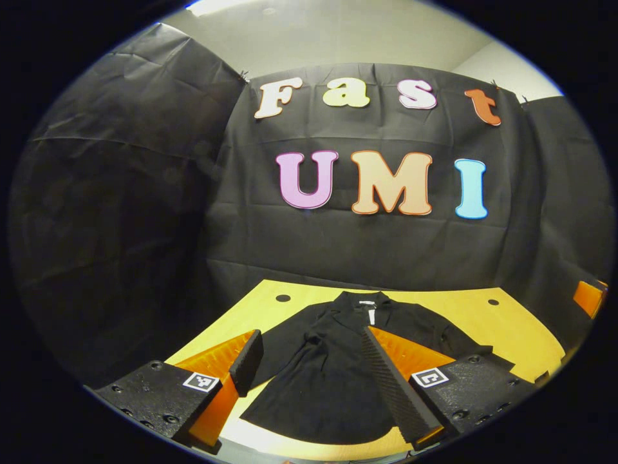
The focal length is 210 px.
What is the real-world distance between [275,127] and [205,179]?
1.511 feet

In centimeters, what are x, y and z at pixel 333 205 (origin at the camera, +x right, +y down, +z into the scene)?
(10.6, -12.6, 85.9)

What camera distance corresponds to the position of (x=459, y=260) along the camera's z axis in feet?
2.259

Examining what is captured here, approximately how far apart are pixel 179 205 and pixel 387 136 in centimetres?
93.4

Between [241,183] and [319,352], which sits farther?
[241,183]

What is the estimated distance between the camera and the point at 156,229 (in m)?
0.589

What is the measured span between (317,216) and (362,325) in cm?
56.0

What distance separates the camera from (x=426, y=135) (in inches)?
26.57

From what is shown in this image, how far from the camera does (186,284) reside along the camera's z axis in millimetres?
774

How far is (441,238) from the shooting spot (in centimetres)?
72.0

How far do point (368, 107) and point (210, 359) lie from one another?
1.032 metres

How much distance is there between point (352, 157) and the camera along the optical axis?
797 millimetres

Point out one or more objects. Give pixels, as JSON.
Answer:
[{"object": "yellow wooden table", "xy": [515, 328]}]

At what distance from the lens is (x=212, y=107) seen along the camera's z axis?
2.476 feet

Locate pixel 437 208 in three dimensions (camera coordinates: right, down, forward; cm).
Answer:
(52.6, -11.1, 71.4)

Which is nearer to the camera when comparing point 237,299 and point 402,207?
point 402,207

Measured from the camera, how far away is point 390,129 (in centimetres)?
72.7

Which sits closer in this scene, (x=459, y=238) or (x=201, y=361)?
(x=201, y=361)
